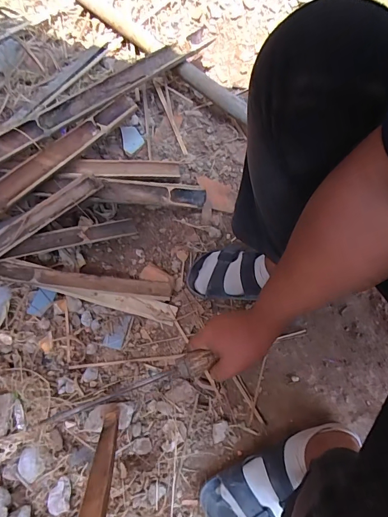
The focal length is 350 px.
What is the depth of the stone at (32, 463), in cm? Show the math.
Opposite edges: (30, 446), (30, 484)
True span ≈ 6.3 cm
Apparent span = 484 - 446 = 38 px
Distance from the camera = focal length * true span / apparent span = 350 * 6.3 / 38 = 58.0 cm
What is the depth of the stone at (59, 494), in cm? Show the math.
Opposite edges: (61, 477), (56, 516)
True span ≈ 6.5 cm
Apparent span = sqrt((61 - 56)^2 + (516 - 477)^2) = 39 px
Distance from the camera = focal length * true span / apparent span = 350 * 6.5 / 39 = 58.3 cm
